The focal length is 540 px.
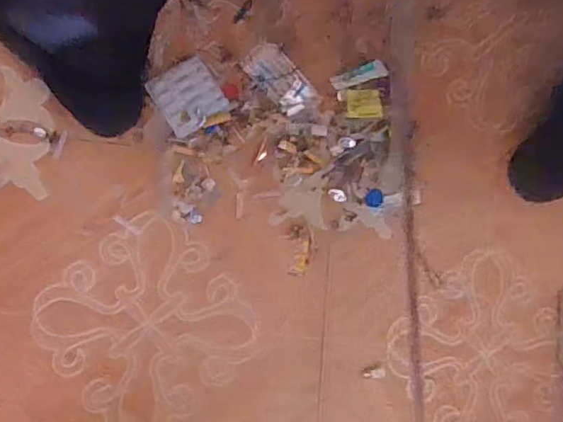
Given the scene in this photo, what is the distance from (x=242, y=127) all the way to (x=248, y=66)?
0.242 ft

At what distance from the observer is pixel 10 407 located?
0.523 meters

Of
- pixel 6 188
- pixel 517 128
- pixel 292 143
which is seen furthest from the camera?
pixel 517 128

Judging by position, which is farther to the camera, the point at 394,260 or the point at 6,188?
the point at 394,260

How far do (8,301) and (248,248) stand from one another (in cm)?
27.0

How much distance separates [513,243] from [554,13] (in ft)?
0.992

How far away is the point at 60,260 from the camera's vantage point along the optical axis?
1.851 ft

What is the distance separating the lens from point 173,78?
2.013ft

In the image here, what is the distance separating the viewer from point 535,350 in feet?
2.254

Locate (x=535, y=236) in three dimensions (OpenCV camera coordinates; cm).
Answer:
(31.3, 3.3, 71.2)

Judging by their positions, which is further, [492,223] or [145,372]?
[492,223]

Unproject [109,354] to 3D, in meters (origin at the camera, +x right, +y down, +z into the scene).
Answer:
(-0.187, 0.156, 0.562)

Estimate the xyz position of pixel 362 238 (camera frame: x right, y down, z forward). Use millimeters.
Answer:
(94, 34, 651)

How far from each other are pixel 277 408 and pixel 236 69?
393mm

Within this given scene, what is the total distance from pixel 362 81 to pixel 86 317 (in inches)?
16.78

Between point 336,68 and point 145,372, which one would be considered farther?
point 336,68

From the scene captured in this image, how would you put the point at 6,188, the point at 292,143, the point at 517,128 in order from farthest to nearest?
1. the point at 517,128
2. the point at 292,143
3. the point at 6,188

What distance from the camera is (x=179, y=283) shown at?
594 millimetres

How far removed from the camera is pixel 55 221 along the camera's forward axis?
0.572 metres

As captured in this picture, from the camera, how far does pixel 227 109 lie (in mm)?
623

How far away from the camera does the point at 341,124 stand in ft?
2.153

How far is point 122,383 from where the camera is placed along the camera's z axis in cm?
56.1

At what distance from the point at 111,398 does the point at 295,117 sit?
0.379 meters
